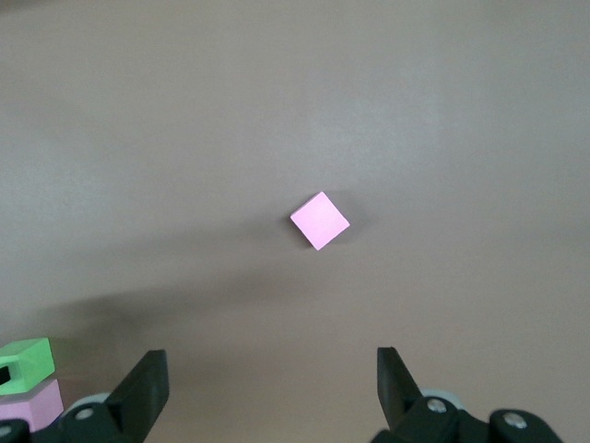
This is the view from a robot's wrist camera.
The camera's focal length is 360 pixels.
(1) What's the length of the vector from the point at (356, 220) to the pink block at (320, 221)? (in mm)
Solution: Close to 85 mm.
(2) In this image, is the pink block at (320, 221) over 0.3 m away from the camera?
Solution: Yes
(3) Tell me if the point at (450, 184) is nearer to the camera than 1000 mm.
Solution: Yes
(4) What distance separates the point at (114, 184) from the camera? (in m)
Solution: Somewhere near 0.563 m.
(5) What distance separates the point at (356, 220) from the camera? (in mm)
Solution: It's 565 mm away.
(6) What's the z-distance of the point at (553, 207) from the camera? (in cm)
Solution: It's roughly 55.8 cm from the lens.
